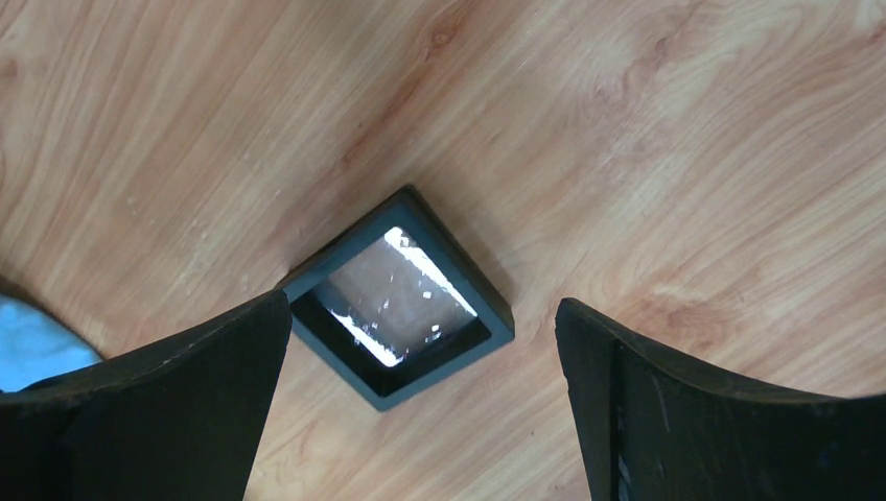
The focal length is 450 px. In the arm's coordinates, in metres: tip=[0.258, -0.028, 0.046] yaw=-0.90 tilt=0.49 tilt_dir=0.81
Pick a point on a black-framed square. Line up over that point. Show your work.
Black-framed square: pixel (398, 329)
Spot straight below the gripper: (428, 270)
Offset right in the picture ≈ -0.013 m
Offset up in the picture ≈ -0.026 m
Picture right, in the arm's axes = (cos(yaw), sin(yaw)) = (cos(-0.90), sin(-0.90)) = (0.622, -0.783)
Picture up, in the arm's axes = (-sin(yaw), cos(yaw)) = (0.783, 0.622)
Move = offset right × picture right + offset up × picture up = -0.013 × (0.622, -0.783) + (-0.026) × (0.783, 0.622) = (-0.028, -0.006) m
Goal = tip + move = (0.258, -0.028) + (-0.028, -0.006) = (0.230, -0.034) m
Distance to move = √((-0.028)² + (-0.006)²) = 0.029 m
Already lined up (within 0.02 m)? 0.029 ≥ 0.02, so no
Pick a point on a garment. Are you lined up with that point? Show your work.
Garment: pixel (44, 352)
Spot straight below the gripper: (428, 270)
Offset right in the picture ≈ -0.176 m
Offset up in the picture ≈ -0.043 m
Picture right, in the arm's axes = (cos(yaw), sin(yaw)) = (cos(-0.90), sin(-0.90)) = (0.622, -0.783)
Picture up, in the arm's axes = (-sin(yaw), cos(yaw)) = (0.783, 0.622)
Move = offset right × picture right + offset up × picture up = -0.176 × (0.622, -0.783) + (-0.043) × (0.783, 0.622) = (-0.143, 0.111) m
Goal = tip + move = (0.258, -0.028) + (-0.143, 0.111) = (0.115, 0.083) m
Distance to move = √((-0.143)² + 0.111²) = 0.181 m
Lined up (within 0.02 m)? 0.181 ≥ 0.02, so no
